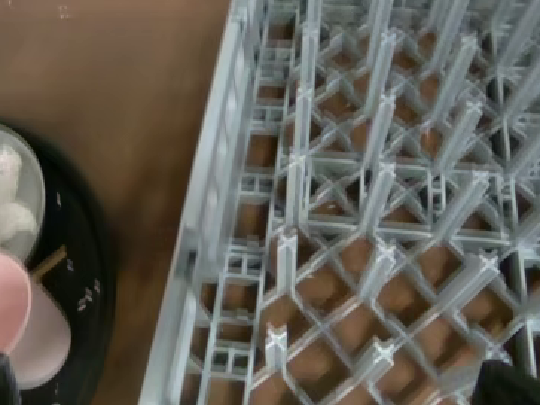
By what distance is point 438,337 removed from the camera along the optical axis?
0.330 meters

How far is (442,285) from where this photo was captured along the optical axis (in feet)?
1.131

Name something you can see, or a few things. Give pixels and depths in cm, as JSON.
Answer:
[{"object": "rack", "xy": [411, 161], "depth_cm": 39.1}]

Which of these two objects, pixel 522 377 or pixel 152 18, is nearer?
pixel 522 377

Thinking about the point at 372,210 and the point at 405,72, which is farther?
the point at 405,72

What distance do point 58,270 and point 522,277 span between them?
336 mm

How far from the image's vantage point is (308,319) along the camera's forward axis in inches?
13.12

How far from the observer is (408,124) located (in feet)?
1.359

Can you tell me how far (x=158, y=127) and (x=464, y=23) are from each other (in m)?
0.307

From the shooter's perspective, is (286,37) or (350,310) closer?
(350,310)

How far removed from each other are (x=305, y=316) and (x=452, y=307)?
0.325 feet

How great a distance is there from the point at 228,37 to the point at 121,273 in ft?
0.623

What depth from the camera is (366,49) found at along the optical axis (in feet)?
1.493

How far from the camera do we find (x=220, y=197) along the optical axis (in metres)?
0.319

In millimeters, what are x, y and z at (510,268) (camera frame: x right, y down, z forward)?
(169, 47, 349)

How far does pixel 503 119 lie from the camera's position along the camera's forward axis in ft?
1.320

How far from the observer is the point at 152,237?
0.376 m

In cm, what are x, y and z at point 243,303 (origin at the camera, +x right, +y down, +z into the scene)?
(-1.9, 7.0, 33.9)
